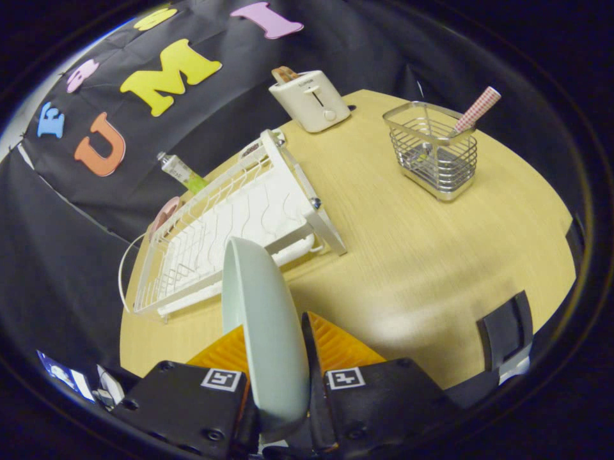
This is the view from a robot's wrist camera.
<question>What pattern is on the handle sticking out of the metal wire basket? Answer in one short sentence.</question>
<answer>The handle has a red and white checkered pattern.</answer>
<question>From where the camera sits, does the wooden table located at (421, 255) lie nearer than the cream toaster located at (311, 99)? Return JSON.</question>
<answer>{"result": true}</answer>
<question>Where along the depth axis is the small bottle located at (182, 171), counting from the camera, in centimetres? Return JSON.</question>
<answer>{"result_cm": 50.3}</answer>
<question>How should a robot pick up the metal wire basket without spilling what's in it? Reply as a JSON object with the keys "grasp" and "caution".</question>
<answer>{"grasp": "hold it firmly by the rim", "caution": "keep it upright so the utensils stay inside"}</answer>
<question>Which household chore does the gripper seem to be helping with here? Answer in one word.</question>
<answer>Dishwashing</answer>
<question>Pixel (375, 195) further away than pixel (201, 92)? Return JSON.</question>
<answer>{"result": false}</answer>
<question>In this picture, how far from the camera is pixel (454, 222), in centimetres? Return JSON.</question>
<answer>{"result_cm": 18.0}</answer>
